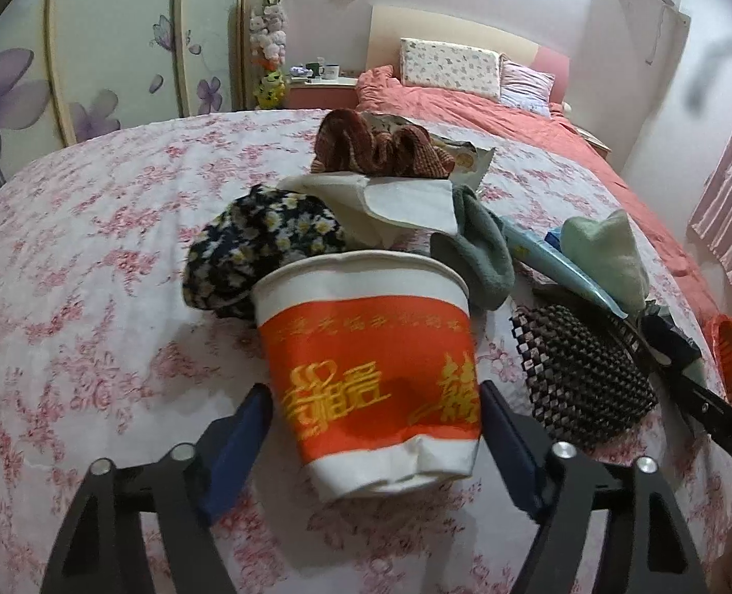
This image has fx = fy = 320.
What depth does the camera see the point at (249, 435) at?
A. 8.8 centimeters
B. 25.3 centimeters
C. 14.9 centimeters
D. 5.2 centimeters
A

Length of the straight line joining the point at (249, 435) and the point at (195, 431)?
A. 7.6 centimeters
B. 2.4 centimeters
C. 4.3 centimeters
C

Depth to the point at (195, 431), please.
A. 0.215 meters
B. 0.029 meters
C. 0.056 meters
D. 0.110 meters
D

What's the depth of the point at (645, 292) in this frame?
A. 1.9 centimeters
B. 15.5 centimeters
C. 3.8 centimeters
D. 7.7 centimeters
B

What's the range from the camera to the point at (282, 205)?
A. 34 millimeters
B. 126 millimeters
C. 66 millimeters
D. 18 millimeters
B

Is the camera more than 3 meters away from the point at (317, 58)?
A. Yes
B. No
B

